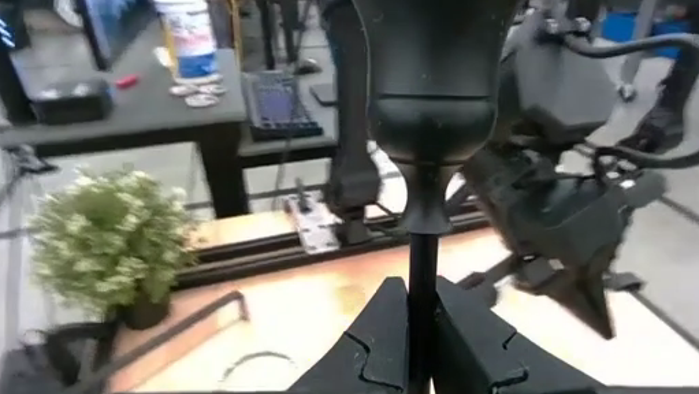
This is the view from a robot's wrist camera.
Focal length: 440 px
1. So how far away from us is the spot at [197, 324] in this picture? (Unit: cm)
61.5 cm.
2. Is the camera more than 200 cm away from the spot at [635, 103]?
Yes.
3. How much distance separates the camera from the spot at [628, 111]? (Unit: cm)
360.4 cm.
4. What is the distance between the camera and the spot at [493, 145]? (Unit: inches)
12.2 in.
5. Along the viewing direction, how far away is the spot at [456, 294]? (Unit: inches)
3.6 in.
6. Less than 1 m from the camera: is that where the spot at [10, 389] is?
Yes.
